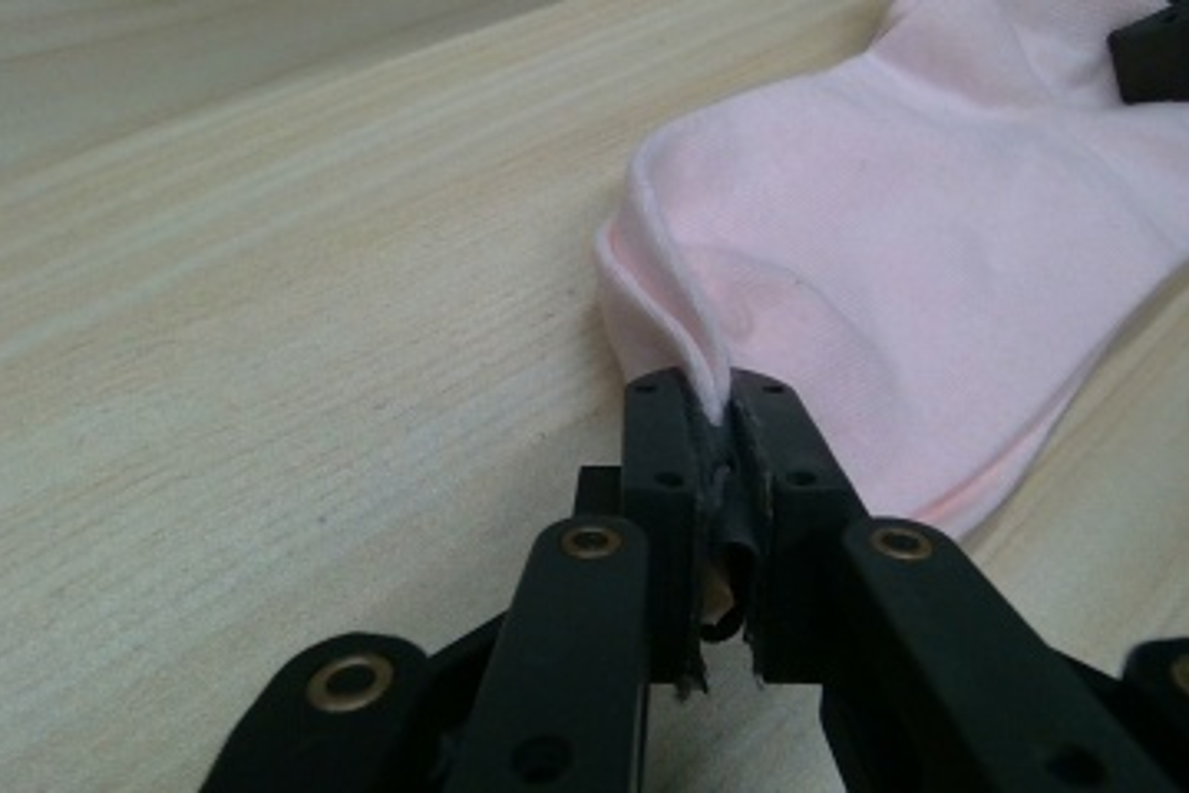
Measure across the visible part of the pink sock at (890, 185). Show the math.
Actual span ≈ 7.9 cm
Opposite edges: (785, 84), (1084, 373)
Apparent span = √((1084 − 785)² + (373 − 84)²) = 416 px
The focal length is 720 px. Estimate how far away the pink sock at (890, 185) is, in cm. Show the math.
Depth = focal length × actual span ÷ apparent span = 720 × 7.9 ÷ 416 = 13.7 cm
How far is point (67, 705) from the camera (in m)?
0.09
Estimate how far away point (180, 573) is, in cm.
9.6
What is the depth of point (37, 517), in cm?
9.6
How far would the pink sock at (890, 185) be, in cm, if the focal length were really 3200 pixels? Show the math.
Depth = focal length × actual span ÷ apparent span = 3200 × 7.9 ÷ 416 = 60.8 cm
